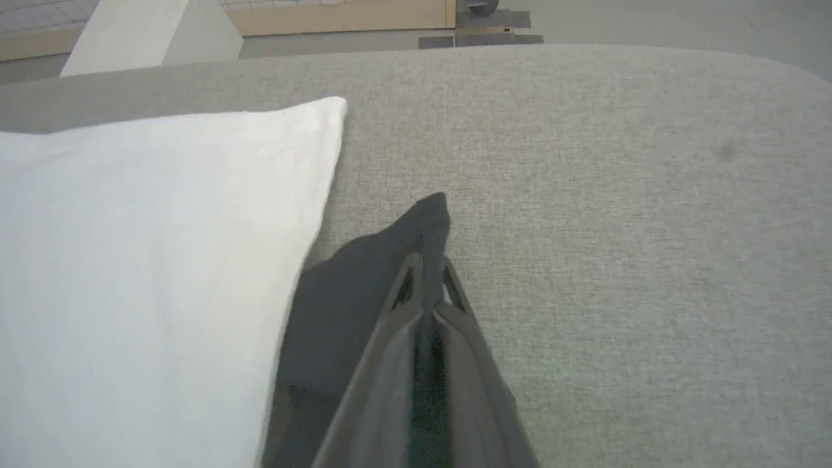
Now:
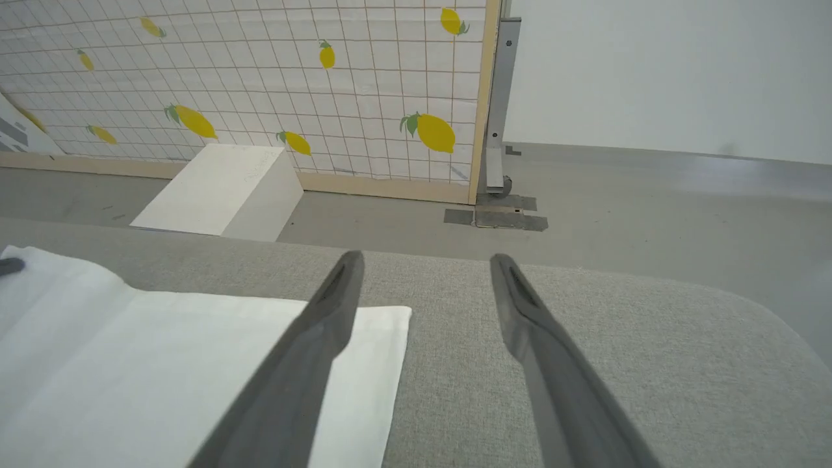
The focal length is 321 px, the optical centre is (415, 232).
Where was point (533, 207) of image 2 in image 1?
[526, 23]
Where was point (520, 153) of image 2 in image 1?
out of view
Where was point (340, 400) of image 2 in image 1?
[261, 222]
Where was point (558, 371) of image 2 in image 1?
on the gripper
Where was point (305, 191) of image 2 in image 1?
[245, 38]
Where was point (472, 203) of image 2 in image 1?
[451, 25]
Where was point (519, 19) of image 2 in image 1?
out of view
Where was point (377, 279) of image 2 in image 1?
[303, 78]
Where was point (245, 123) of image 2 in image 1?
out of view
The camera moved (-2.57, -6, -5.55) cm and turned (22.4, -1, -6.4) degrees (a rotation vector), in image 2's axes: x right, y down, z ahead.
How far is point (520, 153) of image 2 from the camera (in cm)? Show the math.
Same point in image 1: out of view, so can't triangulate
Estimated depth ≈ 93.6 cm
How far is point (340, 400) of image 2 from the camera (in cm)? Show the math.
Same point in image 1: (261, 222)
Lens distortion: small
Corrected for the turn = (261, 222) rotated by (-22.4, 1, 6.4) degrees = (254, 334)
Shift in x = 254 - 340 = -86 px
Pixels from centre = 254 - 415 = -161 px
Depth = (focal length × move right - pixels from centre × move ahead) / shift = (321 × (-2.57) - (-161) × (-5.55)) / (-86) = (-824.97 - 893.55) / (-86) = -1718.52 / (-86) = 20.0 cm
